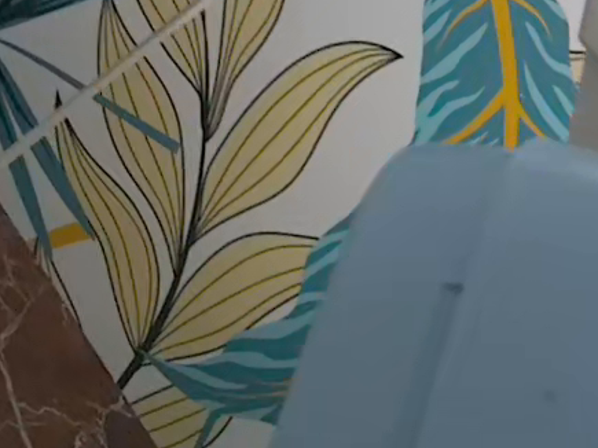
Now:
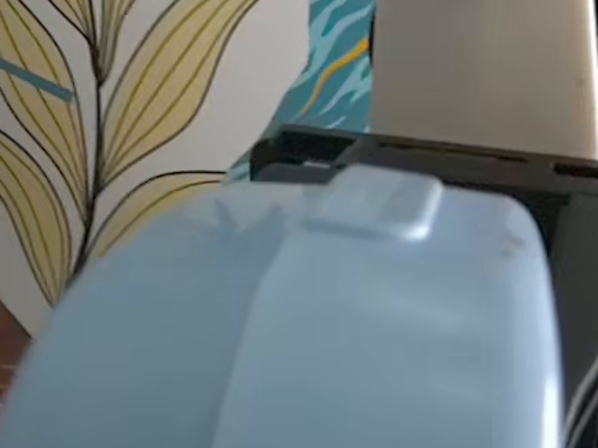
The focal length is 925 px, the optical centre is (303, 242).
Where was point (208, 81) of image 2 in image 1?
[310, 148]
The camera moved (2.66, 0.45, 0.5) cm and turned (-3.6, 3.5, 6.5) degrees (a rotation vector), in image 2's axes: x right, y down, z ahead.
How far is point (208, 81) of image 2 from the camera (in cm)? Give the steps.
Match in image 1: (310, 148)
Lens distortion: small, but non-square pixels can throw off triangulation
Estimated depth ≈ 75.7 cm
